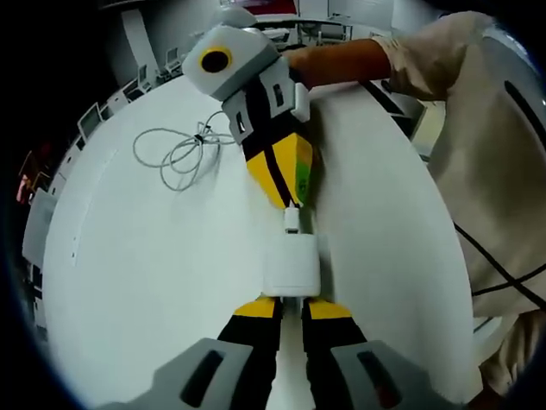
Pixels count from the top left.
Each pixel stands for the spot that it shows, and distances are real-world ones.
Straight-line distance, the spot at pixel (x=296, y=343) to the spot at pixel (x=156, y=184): 24.7cm.
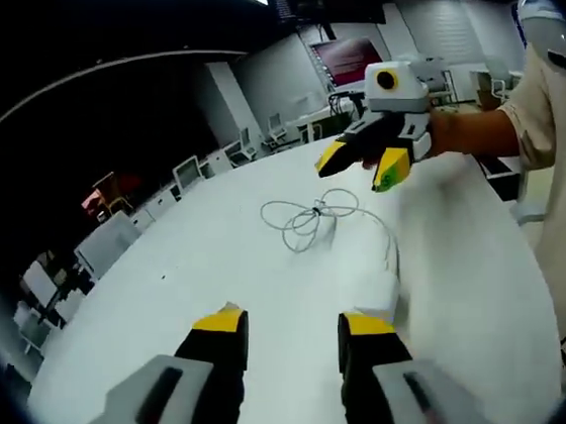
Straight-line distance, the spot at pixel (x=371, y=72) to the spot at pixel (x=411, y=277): 23.5cm.
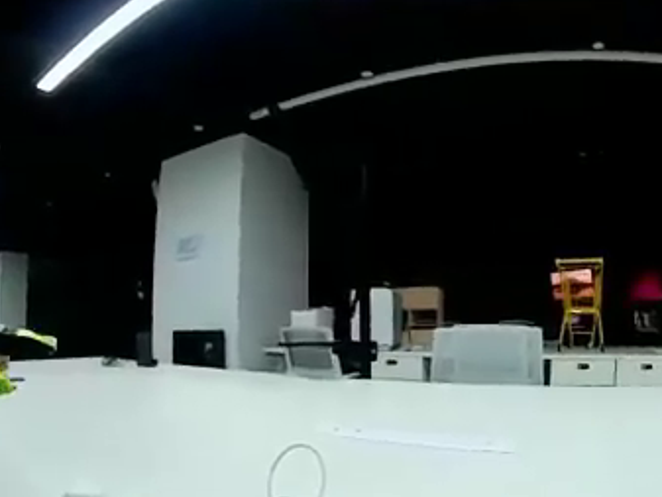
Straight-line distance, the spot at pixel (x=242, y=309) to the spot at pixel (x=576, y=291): 246.6cm.
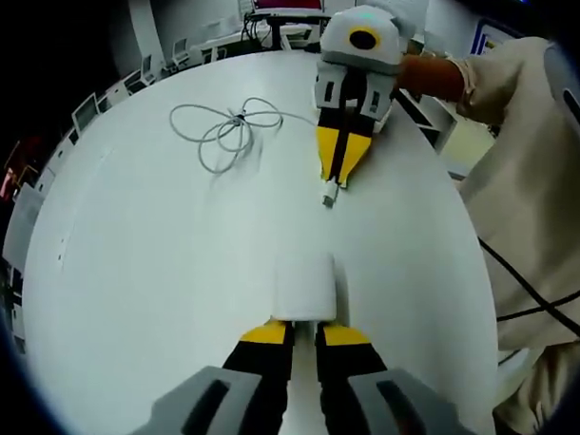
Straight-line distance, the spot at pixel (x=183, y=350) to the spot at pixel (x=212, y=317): 4.1cm.
